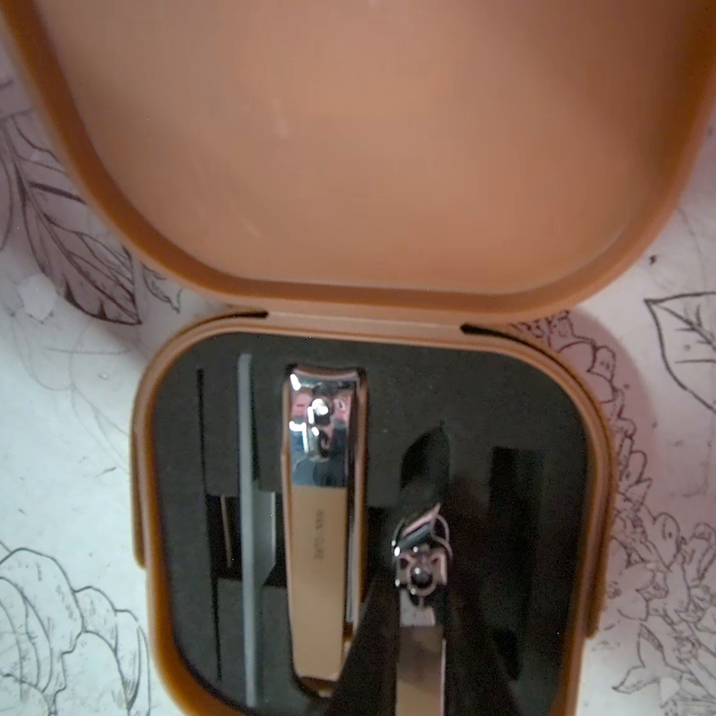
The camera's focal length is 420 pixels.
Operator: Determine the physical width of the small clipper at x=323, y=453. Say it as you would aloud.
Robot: Two centimetres.
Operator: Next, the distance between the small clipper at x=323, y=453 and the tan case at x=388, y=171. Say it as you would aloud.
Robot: Six centimetres.
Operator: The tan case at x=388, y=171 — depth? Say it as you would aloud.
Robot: Eight centimetres.
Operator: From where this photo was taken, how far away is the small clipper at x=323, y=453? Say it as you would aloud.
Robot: Nine centimetres.
